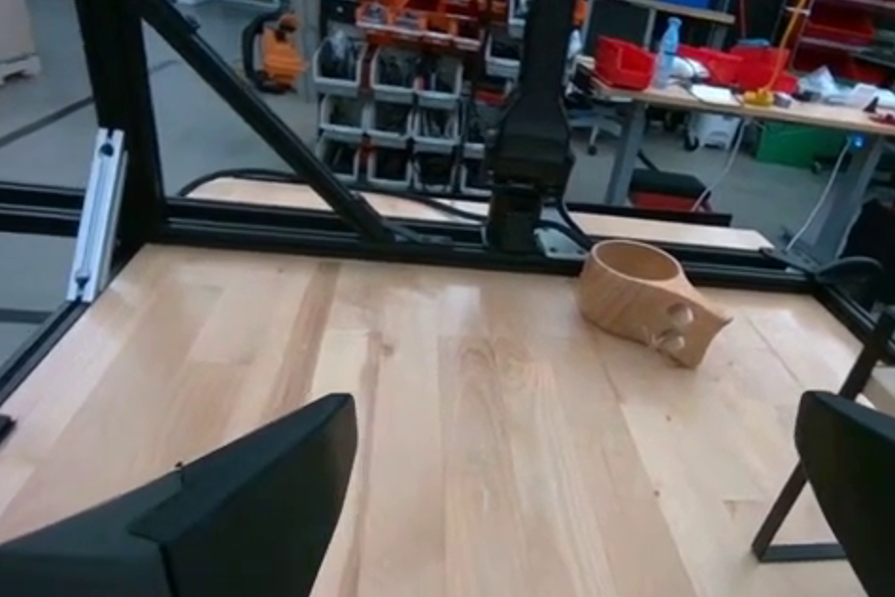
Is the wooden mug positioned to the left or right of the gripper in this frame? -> Right.
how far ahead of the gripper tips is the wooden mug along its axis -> About 0.411 m.
